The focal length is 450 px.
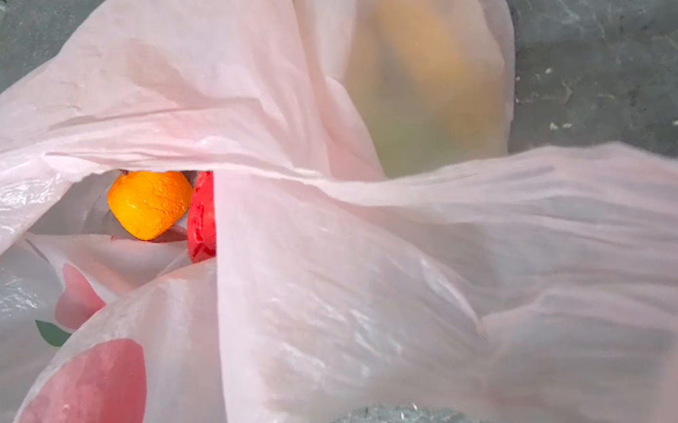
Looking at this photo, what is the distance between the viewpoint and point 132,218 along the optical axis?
0.895 feet

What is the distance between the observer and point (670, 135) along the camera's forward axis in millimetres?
195

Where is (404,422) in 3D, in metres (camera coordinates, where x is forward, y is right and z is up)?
(0.219, 0.031, -0.095)

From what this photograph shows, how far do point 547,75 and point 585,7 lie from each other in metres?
0.04

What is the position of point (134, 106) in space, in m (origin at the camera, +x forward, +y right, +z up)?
(0.168, -0.077, 0.037)

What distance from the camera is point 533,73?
0.752 ft

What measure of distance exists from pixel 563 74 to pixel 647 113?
0.132 ft

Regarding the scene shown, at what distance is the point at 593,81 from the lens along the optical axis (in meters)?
0.21

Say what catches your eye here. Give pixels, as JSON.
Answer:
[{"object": "red apple", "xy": [203, 217]}, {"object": "yellow banana", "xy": [417, 35]}]

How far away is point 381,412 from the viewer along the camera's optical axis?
224 mm

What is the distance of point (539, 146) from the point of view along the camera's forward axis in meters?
0.22

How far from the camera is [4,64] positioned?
546 millimetres

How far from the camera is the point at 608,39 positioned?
0.22 m
